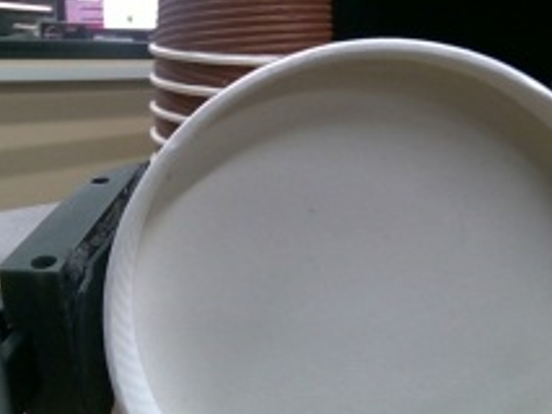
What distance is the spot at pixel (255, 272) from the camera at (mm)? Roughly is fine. 86
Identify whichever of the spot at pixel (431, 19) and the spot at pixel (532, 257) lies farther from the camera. spot at pixel (431, 19)
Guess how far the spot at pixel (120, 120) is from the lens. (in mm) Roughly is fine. 1713
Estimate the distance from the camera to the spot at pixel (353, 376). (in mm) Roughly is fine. 85
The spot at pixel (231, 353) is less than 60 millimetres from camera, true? No
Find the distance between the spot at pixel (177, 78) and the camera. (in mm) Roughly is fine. 249
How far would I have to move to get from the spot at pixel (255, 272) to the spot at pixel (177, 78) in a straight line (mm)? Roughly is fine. 180
